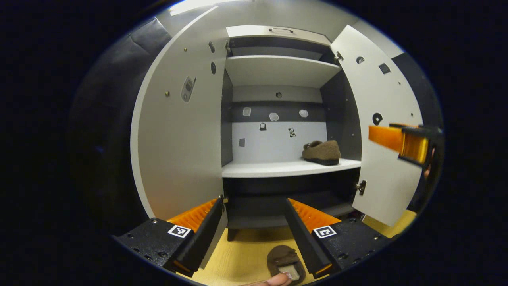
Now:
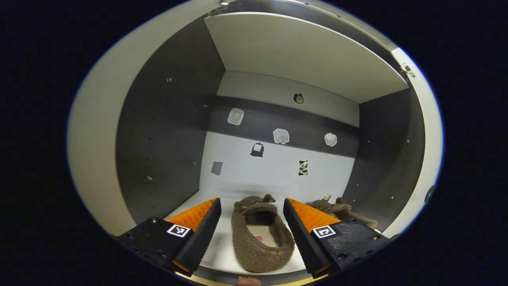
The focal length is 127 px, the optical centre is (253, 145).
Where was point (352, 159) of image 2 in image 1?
[324, 122]
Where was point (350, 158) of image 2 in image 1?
[322, 122]
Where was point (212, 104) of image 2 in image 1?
[232, 106]
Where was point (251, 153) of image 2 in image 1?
[260, 129]
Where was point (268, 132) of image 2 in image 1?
[266, 116]
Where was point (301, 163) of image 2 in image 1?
[289, 129]
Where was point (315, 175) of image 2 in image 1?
[300, 136]
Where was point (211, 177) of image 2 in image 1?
[239, 149]
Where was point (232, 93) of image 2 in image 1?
[241, 99]
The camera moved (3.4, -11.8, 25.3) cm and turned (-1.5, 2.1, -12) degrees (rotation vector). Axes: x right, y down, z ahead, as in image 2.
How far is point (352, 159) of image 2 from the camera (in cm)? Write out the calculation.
Same point in image 1: (324, 122)
Lens distortion: too large to triangulate
Estimated depth ~ 31.6 cm
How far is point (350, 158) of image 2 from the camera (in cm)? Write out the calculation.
Same point in image 1: (322, 122)
Lens distortion: too large to triangulate
Estimated depth ~ 31.6 cm
